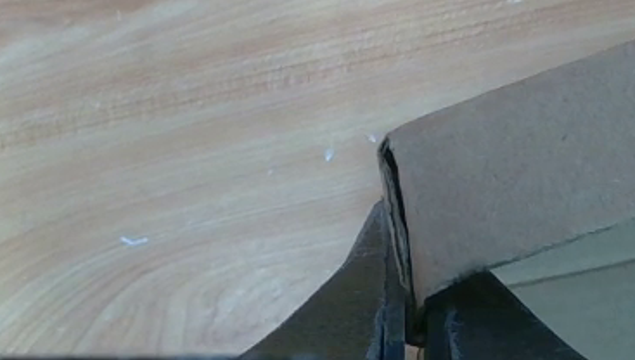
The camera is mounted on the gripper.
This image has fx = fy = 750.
Tell which is farther away: the spot at (466,134) or the spot at (609,23).
(a) the spot at (466,134) (b) the spot at (609,23)
=> (b) the spot at (609,23)
For this image, determine the depth of the spot at (374,87).
(a) 5.1 cm (b) 7.9 cm (c) 18.7 cm (d) 12.1 cm
=> (c) 18.7 cm
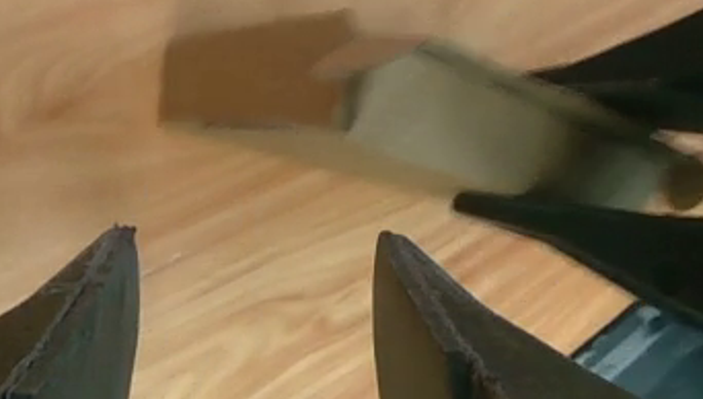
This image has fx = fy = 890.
Tell which is farther away: the spot at (319,79) or the spot at (479,239).
(a) the spot at (319,79) (b) the spot at (479,239)
=> (b) the spot at (479,239)
For this image, determine the depth of the spot at (237,297).
(a) 50.5 cm (b) 28.1 cm
=> (b) 28.1 cm
